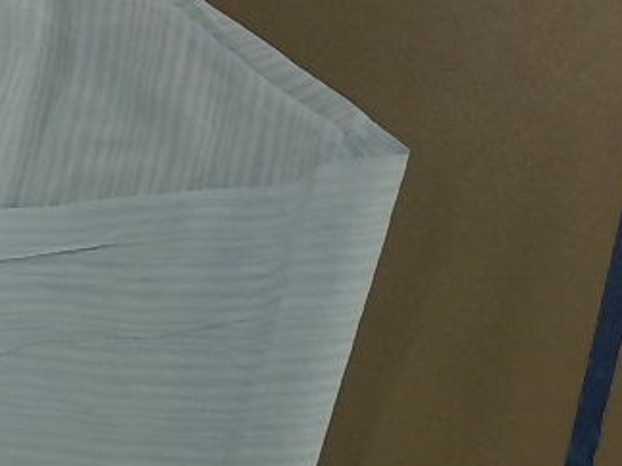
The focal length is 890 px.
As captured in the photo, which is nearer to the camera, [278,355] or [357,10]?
[278,355]

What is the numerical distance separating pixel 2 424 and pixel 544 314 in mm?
202

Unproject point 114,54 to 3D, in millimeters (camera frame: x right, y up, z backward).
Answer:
(-76, 69, -342)

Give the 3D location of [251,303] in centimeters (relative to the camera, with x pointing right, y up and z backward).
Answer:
(-2.2, -2.6, -32.2)

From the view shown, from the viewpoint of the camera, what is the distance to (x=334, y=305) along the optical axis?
31.5 centimetres

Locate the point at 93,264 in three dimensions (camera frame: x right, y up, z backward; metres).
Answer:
(-0.082, -0.012, -0.329)

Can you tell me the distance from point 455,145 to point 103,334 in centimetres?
14.9

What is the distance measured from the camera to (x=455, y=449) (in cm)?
32.2

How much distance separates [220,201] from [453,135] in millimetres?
90

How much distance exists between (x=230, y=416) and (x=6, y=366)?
0.086 m

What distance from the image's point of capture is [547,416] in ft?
1.061

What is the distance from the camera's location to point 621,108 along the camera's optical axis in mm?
341

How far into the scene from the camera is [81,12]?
0.344m

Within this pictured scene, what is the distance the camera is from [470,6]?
34.7 cm

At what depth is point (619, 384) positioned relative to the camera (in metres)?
0.325

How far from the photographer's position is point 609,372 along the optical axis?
0.326 m

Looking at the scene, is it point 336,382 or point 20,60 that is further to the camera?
point 20,60

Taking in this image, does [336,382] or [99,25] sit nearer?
[336,382]

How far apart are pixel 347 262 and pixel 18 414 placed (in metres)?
0.133

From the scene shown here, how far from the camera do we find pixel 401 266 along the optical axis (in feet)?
1.089

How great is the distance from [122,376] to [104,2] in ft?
0.473
